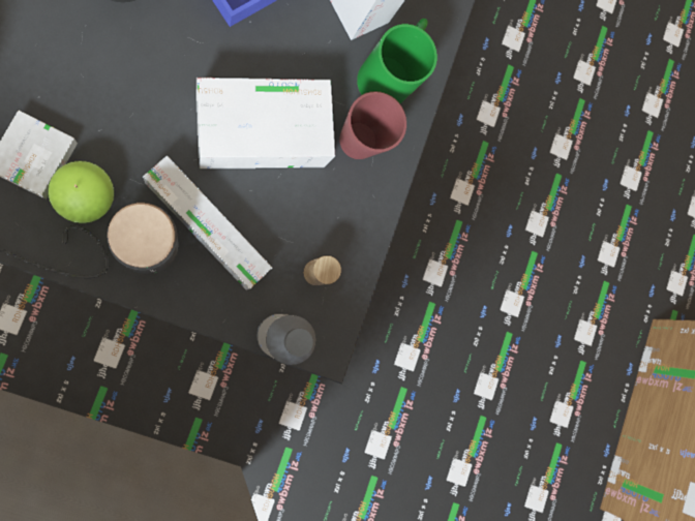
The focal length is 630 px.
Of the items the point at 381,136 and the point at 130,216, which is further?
the point at 381,136

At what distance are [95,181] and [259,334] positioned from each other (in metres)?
0.274

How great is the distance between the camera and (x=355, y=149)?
0.824 m

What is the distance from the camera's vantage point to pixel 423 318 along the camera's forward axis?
1546mm

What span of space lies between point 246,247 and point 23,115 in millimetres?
316

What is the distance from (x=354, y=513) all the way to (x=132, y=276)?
3.046 feet

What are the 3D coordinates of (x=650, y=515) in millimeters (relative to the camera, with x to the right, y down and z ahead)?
(690, 583, 1474)

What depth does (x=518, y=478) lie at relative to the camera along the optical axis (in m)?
1.579

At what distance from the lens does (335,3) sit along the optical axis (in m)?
0.880

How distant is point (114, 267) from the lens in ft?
2.597

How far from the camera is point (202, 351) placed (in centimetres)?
140.9

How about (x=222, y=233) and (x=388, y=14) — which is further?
(x=388, y=14)

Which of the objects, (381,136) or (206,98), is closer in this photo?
(206,98)

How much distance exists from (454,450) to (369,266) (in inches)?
32.95

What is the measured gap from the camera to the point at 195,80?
0.834m

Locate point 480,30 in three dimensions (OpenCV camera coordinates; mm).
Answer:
(341, -593, 1640)

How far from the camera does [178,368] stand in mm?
1393
